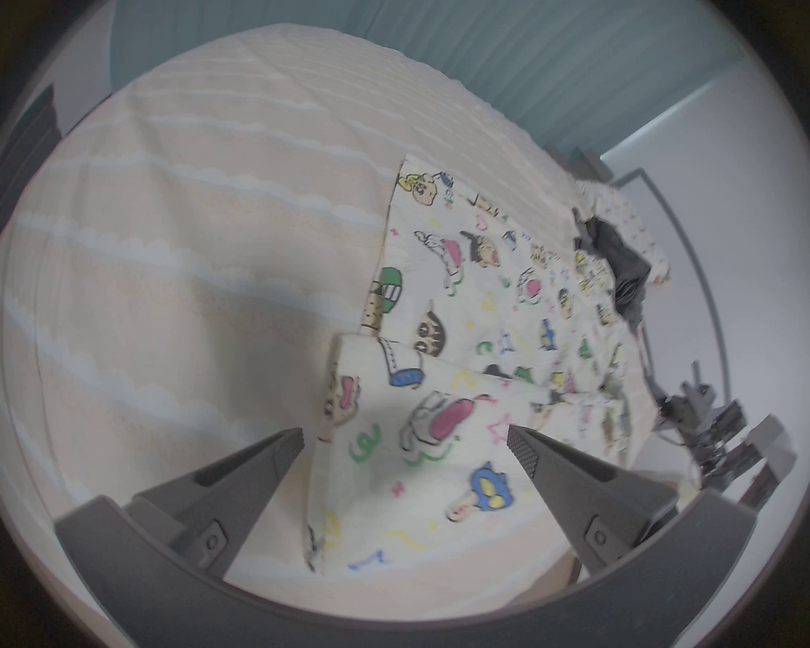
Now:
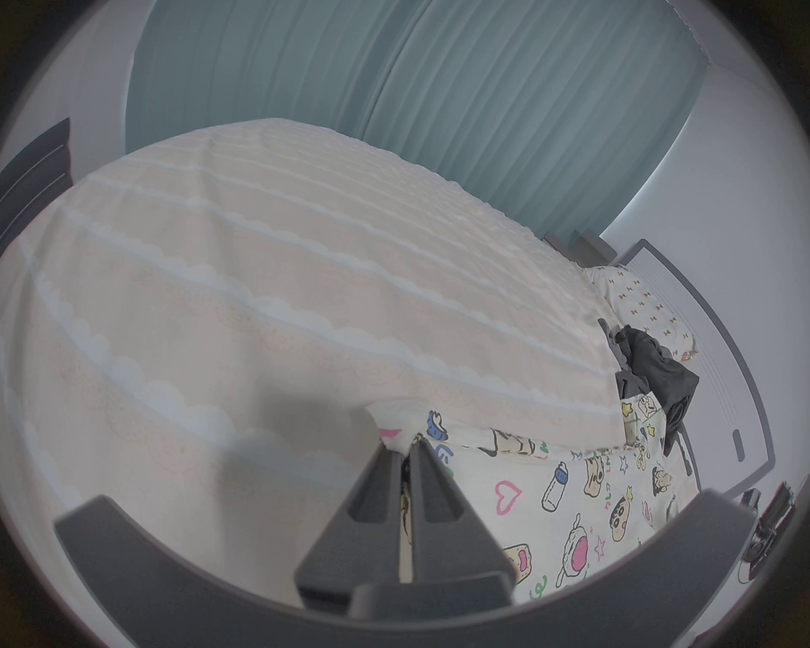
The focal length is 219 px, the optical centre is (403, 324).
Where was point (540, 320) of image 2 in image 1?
[513, 178]
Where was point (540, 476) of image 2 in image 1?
[499, 222]
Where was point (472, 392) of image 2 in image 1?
[459, 178]
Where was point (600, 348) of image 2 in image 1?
[566, 219]
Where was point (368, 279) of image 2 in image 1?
[400, 123]
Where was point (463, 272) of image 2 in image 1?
[457, 135]
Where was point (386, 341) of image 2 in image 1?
[414, 146]
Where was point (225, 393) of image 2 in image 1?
[344, 144]
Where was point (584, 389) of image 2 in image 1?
[541, 224]
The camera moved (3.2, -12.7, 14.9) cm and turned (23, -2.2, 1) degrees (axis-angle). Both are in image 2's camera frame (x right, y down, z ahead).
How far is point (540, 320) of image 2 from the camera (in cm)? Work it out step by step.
Match in image 1: (513, 178)
Lens distortion: too large to triangulate
Estimated depth: about 28.7 cm
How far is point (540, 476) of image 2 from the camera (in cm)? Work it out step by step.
Match in image 1: (499, 222)
Lens distortion: too large to triangulate
Estimated depth: about 11.6 cm
